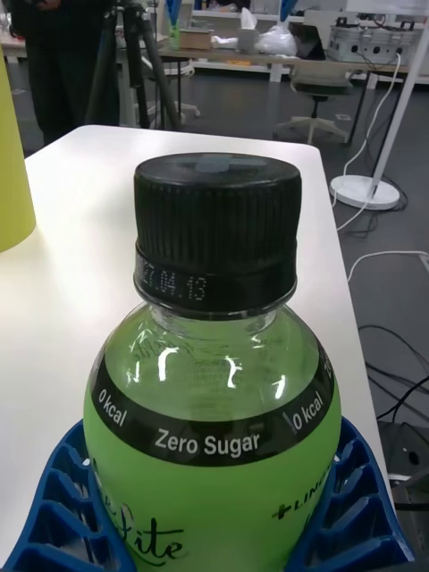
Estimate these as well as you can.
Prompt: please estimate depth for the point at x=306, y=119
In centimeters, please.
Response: 340.0 centimeters

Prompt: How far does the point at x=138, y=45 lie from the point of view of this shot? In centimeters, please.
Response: 134.7 centimeters

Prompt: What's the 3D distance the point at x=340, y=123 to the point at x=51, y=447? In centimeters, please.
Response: 417.3 centimeters

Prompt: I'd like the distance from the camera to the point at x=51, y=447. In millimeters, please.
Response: 263 millimeters

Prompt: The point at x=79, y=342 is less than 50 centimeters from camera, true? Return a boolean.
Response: true

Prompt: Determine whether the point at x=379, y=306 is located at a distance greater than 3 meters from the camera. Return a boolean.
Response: false

